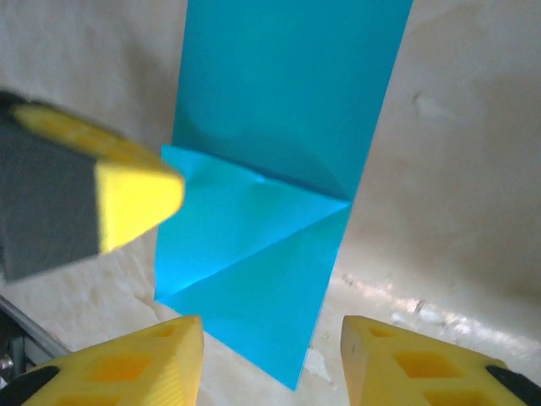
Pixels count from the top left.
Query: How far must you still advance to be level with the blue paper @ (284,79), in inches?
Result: Approx. 2.9 in.
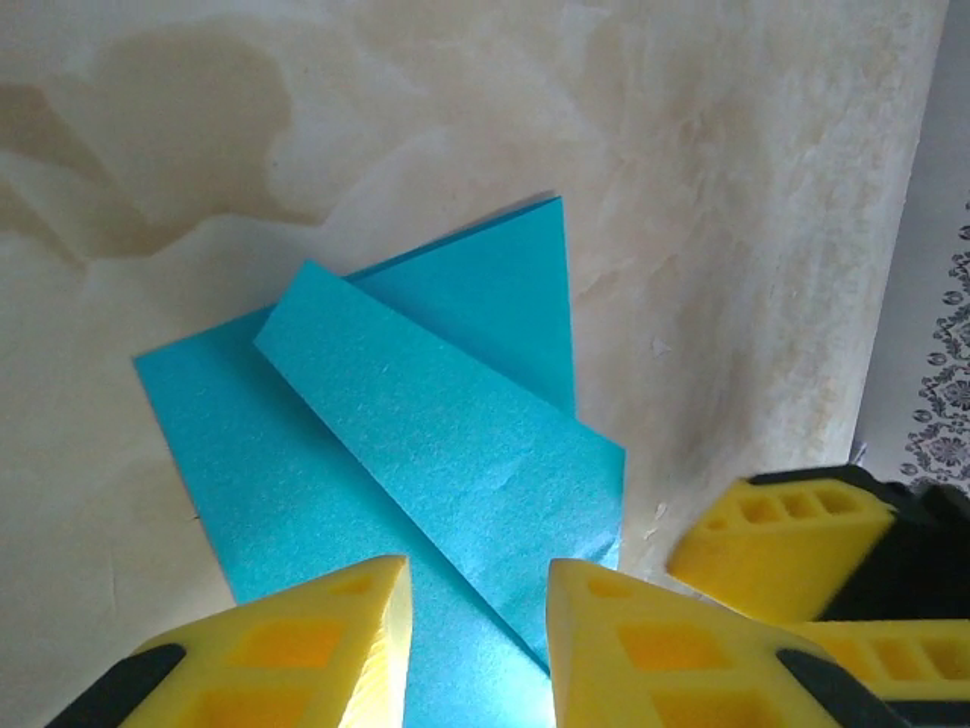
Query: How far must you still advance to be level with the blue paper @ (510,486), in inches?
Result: Approx. 1.5 in.
